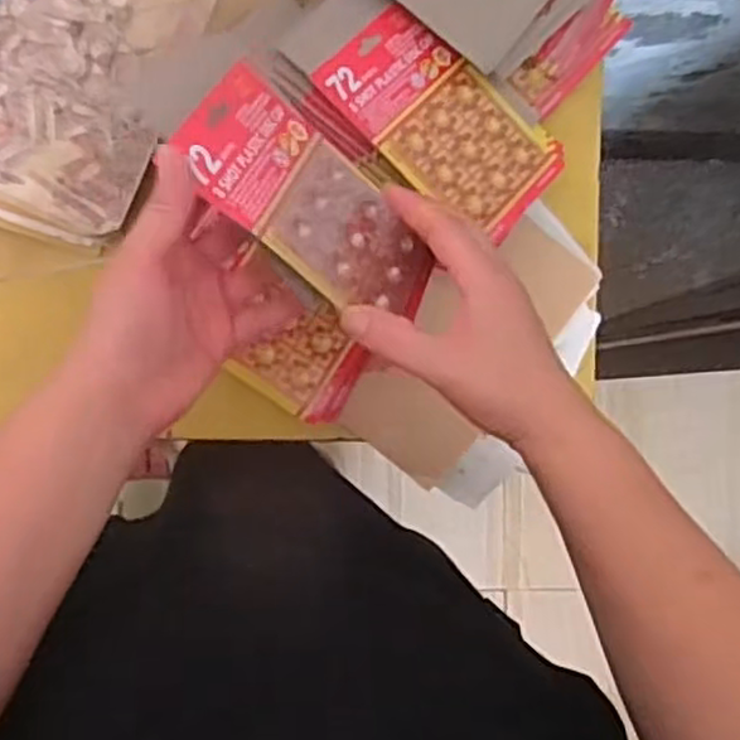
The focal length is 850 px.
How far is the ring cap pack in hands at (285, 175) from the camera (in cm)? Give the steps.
Edges: (206, 93), (418, 307)
Physical span ≈ 15.4 cm
Span in the image = √((418 - 206)² + (307 - 93)²) = 301 px
Depth = focal length · physical span / span in the image = 850 · 15.4 / 301 = 43.5 cm
